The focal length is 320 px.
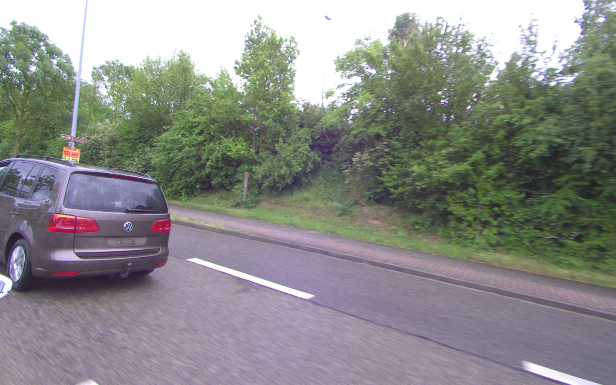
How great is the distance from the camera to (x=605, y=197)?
9043 mm

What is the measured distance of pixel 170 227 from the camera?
4195mm

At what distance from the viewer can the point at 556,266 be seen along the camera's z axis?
9.23 m

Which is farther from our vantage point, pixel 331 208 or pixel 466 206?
pixel 331 208

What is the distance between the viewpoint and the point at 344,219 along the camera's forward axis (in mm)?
13834

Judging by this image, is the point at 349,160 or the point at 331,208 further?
the point at 349,160

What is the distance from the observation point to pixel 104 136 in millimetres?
25412

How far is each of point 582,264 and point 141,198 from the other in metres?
11.3

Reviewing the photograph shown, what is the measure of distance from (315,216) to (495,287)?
28.0 feet

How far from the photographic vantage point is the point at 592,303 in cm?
631

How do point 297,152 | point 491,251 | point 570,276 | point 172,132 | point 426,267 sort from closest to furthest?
point 426,267 < point 570,276 < point 491,251 < point 297,152 < point 172,132

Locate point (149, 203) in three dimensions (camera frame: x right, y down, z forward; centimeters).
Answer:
(-244, 4, 480)

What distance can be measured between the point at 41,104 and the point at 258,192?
13157mm

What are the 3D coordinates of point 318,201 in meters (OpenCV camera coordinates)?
(0.45, 0.03, 15.12)

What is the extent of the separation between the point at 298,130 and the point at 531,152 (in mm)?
10853

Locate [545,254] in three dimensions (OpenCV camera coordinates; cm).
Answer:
(731, 158, 982)

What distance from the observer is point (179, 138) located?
56.5 ft

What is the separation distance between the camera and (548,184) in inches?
408

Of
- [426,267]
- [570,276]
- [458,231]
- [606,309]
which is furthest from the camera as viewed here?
[458,231]

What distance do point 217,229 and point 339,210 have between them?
580 centimetres

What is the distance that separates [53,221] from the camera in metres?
3.49

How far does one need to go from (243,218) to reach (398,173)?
7.01m
